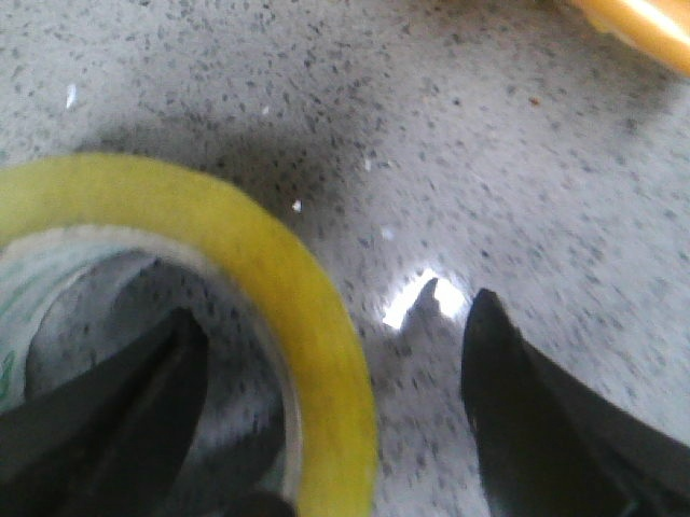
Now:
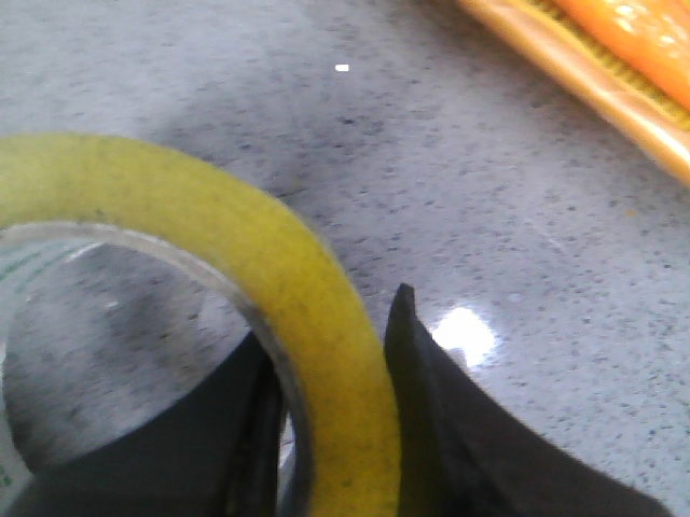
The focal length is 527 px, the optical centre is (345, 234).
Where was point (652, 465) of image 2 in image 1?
hidden
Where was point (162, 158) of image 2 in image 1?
moved
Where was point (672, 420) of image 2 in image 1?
[606, 375]
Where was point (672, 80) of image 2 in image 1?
out of view
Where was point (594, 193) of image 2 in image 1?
[485, 77]
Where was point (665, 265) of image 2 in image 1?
[585, 168]
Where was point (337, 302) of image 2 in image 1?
moved
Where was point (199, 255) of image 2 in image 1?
moved
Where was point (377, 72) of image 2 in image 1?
out of view
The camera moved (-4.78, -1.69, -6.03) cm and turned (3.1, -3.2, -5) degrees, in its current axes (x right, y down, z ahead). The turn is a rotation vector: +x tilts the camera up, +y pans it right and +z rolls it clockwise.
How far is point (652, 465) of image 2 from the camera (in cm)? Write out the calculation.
In image 1: hidden, so can't triangulate
Estimated depth ≈ 20.8 cm
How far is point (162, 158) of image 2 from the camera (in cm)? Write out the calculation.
In image 1: it moved, so can't triangulate
Estimated depth ≈ 9.0 cm
